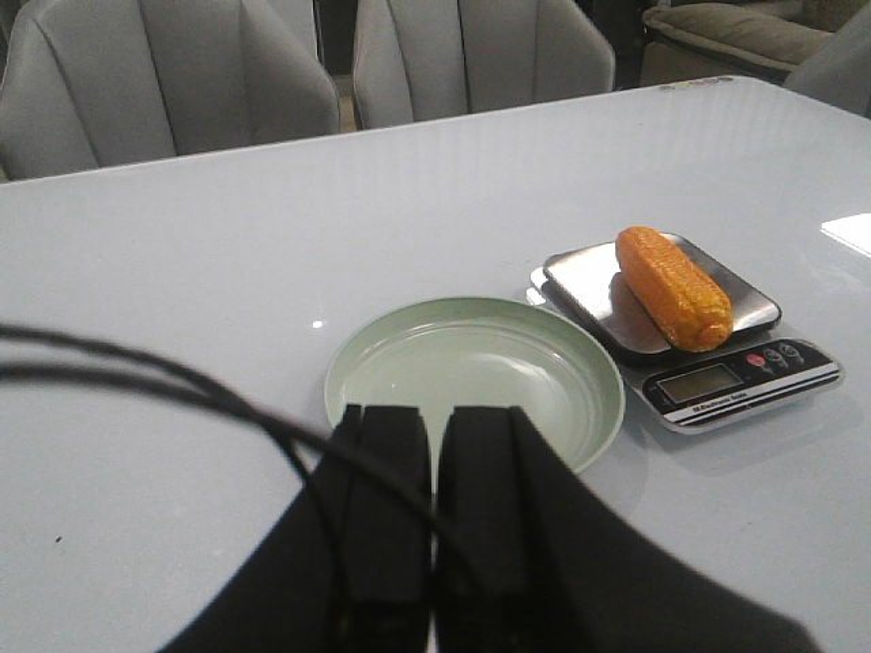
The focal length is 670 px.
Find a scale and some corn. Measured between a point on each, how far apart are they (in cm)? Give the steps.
Scale: at (697, 393), depth: about 44.1 cm
Corn: at (690, 309), depth: about 43.9 cm
Gap across the image: about 5.6 cm
Depth gap = 44.1 - 43.9 = 0.2 cm
Total distance = sqrt(gap across the image^2 + depth gap^2) = sqrt(5.6^2 + 0.2^2) = 5.6 cm
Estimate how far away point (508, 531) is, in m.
0.085
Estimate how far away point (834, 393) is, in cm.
47.4
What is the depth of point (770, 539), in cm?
37.7
